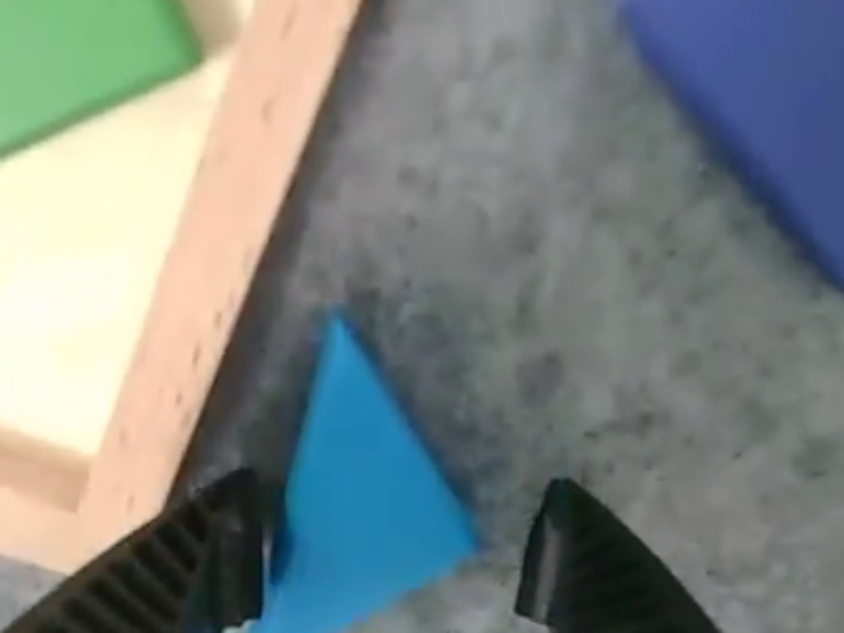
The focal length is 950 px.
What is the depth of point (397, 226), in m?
0.110
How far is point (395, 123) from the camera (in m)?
0.106
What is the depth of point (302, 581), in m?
0.116
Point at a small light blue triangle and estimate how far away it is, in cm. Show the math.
Location: (359, 507)
Edge pixels: (285, 493), (475, 542)
Apparent size = √((475 - 285)² + (542 - 493)²) = 196 px
Actual size ≈ 2.4 cm
Depth = focal length × actual size / apparent size = 950 × 2.4 / 196 = 11.6 cm
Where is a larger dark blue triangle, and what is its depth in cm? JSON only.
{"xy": [817, 13], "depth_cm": 9.4}
